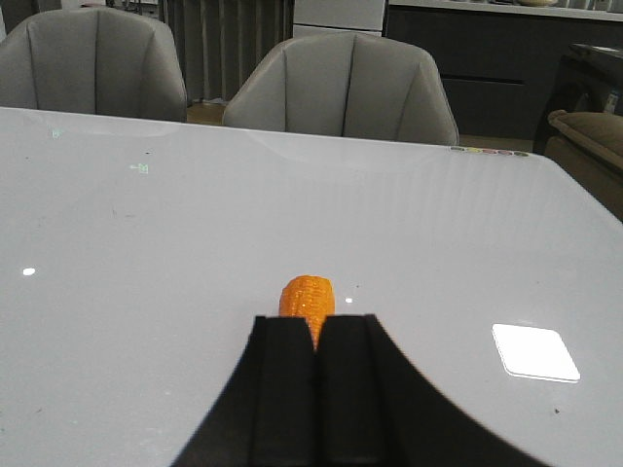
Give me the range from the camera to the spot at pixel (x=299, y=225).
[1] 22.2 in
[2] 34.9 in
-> [1]
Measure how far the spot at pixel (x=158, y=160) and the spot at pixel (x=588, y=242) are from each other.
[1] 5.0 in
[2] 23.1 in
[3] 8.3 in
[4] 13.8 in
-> [2]
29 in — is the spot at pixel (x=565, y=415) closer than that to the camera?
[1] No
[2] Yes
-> [2]
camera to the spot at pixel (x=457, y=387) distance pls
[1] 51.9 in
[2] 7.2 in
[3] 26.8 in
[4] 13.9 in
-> [4]
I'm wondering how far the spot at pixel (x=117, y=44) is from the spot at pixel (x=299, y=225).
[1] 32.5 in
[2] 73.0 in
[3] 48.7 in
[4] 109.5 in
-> [1]
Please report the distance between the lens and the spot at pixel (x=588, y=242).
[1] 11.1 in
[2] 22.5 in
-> [2]
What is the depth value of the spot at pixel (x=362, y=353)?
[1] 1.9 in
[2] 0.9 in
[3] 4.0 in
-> [3]
